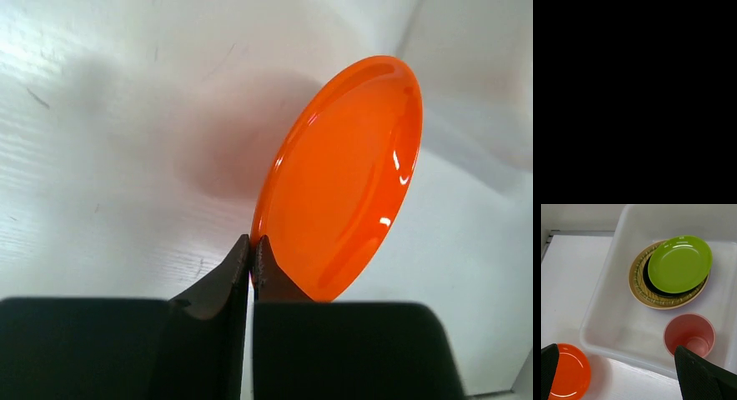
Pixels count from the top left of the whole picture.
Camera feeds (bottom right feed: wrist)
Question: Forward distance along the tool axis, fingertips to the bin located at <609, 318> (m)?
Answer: around 0.259 m

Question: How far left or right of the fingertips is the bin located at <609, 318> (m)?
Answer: left 0.032 m

